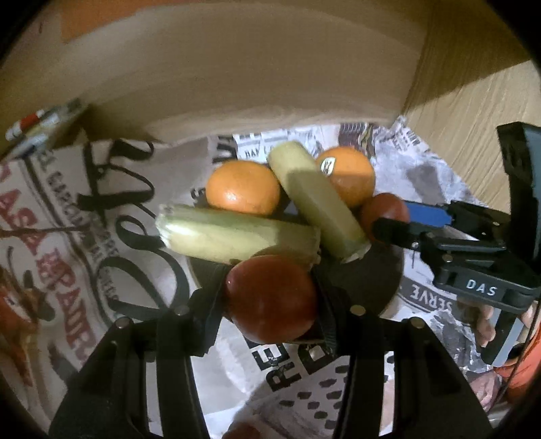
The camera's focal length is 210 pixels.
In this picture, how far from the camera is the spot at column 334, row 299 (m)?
approx. 0.082 m

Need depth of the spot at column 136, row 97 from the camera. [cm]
approx. 15.8 cm

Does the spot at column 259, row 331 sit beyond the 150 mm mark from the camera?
no

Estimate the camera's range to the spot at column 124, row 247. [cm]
approx. 16.2 cm

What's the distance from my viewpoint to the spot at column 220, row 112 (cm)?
approx. 22.0 cm

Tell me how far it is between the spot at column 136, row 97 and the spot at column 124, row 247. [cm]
approx. 15.7 cm

